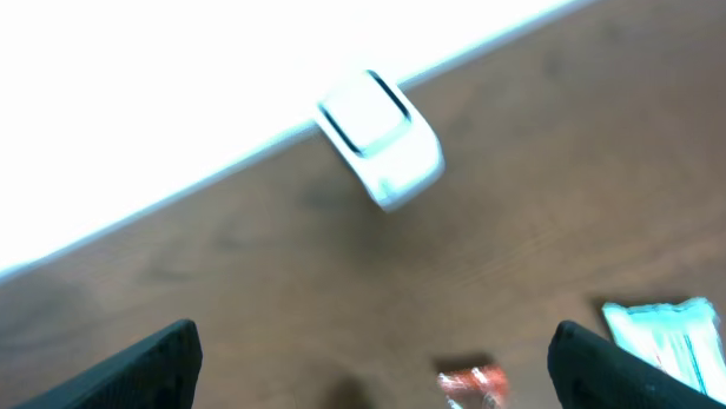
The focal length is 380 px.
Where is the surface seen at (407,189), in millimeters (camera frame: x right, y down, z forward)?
(48, -17, 414)

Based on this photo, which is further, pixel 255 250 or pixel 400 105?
pixel 255 250

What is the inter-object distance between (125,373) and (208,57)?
371 mm

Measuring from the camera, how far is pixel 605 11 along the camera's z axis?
49.2cm

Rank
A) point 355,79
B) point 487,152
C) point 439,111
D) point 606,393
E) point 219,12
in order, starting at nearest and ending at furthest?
1. point 606,393
2. point 219,12
3. point 355,79
4. point 487,152
5. point 439,111

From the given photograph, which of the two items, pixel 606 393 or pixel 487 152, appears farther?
pixel 487 152

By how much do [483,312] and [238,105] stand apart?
33.9cm

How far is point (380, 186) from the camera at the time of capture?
381 mm

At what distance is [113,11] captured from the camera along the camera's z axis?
0.321 m

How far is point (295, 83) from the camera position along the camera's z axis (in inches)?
17.32

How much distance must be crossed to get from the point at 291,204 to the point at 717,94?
48.4cm

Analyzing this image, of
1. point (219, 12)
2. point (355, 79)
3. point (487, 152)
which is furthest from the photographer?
point (487, 152)

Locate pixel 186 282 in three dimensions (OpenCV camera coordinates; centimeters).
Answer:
(-19.9, 8.8, 43.5)

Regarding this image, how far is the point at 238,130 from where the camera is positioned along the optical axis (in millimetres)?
460

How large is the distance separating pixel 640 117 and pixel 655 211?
4.59 inches

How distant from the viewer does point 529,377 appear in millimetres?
317

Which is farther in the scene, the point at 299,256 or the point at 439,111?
the point at 439,111

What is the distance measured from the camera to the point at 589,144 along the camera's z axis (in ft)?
1.333

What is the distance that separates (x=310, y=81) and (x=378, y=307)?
0.867ft

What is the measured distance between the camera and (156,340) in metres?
0.082

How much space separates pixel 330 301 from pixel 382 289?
5.4 centimetres

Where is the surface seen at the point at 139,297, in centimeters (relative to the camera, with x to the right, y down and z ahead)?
(-25.4, 10.6, 43.8)

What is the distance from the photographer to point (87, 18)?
31.8 cm
